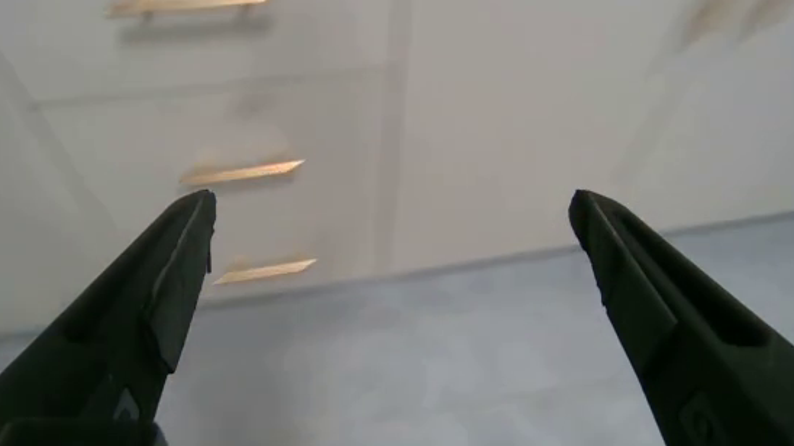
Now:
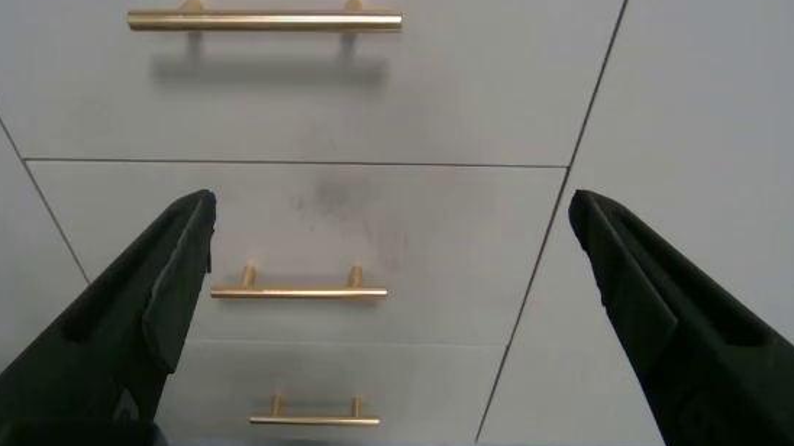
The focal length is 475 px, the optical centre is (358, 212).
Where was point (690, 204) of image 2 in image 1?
[468, 77]
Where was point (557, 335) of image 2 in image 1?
[415, 178]
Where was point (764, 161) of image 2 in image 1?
[499, 45]
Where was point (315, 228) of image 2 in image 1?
[242, 126]
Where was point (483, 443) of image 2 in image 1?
[391, 275]
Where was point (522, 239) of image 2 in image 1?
[374, 114]
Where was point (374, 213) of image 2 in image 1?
[278, 111]
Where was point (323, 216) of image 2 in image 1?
[246, 117]
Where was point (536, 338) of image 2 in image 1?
[403, 183]
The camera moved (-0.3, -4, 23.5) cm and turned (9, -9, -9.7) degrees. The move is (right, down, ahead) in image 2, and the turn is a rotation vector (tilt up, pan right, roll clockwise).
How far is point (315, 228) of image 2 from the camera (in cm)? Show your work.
Match in image 1: (242, 126)
Lens distortion: small
With the camera's turn undone = (242, 126) rotated by (-9, 9, 9.7) degrees = (329, 191)
Shift in y = 191 − 228 = -37 px
Pixels from centre = 191 − 212 = -21 px
Depth = (focal length × move down − pixels from centre × move ahead) ÷ shift = (475 × (-4) − (-21) × 23.5) ÷ (-37) = (-1900 − (-493.5)) ÷ (-37) = -1406.5 ÷ (-37) = 38.0 cm
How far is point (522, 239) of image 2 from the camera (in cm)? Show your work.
Match in image 1: (374, 114)
Lens distortion: small
With the camera's turn undone = (374, 114) rotated by (-9, 9, 9.7) degrees = (459, 199)
Shift in x = 459 − 522 = -63 px
Pixels from centre = 459 − 358 = 101 px
Depth = (focal length × move right − pixels from centre × move ahead) ÷ shift = (475 × (-0.3) − 101 × 23.5) ÷ (-63) = (-142.5 − 2373.5) ÷ (-63) = -2516 ÷ (-63) = 39.9 cm
